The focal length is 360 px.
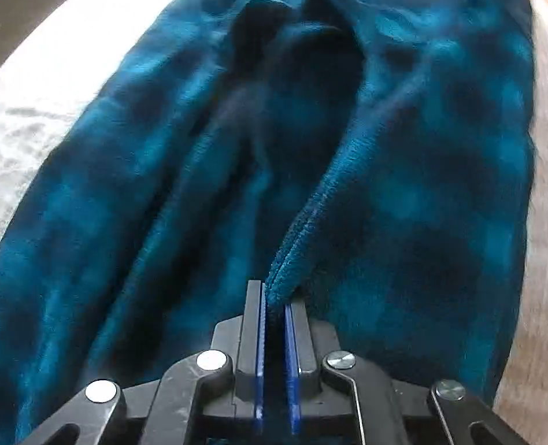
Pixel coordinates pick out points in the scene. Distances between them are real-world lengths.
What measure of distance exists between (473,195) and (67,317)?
0.202 metres

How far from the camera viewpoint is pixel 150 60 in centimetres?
19.9

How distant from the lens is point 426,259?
0.451 ft

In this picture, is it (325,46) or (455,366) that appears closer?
(455,366)

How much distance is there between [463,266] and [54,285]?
7.69 inches

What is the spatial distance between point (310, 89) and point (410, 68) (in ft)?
0.186

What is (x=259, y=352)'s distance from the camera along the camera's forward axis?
0.085 m

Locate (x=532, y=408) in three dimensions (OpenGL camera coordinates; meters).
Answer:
(0.136, -0.102, -0.131)

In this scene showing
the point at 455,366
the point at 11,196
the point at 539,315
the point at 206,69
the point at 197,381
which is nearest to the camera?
the point at 197,381

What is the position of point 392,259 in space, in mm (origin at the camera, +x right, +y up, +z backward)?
(48, -15, -137)

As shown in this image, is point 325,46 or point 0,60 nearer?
point 325,46

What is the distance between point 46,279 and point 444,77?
0.236 m

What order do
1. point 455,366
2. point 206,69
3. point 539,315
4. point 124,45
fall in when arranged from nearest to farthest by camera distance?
point 455,366 → point 539,315 → point 206,69 → point 124,45

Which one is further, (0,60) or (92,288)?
(0,60)

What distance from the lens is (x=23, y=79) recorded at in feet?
1.138

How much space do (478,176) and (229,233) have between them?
12.6 cm

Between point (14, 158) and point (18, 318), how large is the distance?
21.5cm

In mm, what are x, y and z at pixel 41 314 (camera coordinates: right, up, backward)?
(-120, -50, -152)

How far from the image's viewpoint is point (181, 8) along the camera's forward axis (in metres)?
0.225

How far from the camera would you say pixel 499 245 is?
0.139 meters

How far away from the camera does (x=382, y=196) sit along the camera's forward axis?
0.143 metres

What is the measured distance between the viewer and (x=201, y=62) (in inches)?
7.96

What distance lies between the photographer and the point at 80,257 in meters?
0.160
